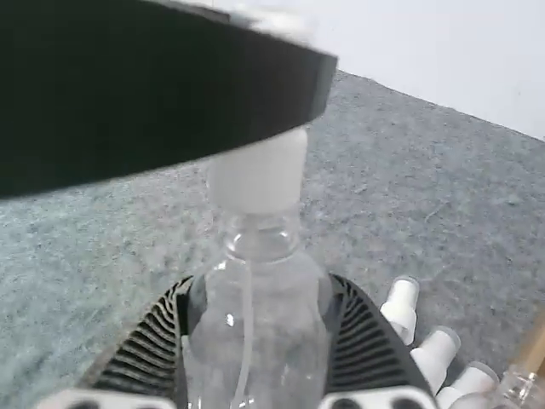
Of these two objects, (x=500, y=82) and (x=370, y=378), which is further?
(x=500, y=82)

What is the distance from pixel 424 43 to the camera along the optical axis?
47.9 centimetres

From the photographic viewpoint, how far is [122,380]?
3.17 inches

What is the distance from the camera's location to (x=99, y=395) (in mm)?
73

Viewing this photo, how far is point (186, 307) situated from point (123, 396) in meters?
0.036

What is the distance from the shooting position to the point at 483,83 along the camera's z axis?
464 mm

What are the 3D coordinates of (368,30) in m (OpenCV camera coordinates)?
(0.117, -0.231, 0.509)

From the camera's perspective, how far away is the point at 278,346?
0.106 m

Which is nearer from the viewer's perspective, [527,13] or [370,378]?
[370,378]

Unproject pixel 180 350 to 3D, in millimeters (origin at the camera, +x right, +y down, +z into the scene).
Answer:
(-24, 35, 93)

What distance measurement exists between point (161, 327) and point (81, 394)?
0.027 meters

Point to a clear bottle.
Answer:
(252, 341)

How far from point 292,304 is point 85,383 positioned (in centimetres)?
5.2

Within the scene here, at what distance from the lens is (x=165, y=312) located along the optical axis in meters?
0.103

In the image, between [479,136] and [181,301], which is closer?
[181,301]

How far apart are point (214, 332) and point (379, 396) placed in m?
0.050

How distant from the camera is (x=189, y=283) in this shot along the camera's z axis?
116 mm

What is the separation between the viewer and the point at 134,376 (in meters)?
0.082
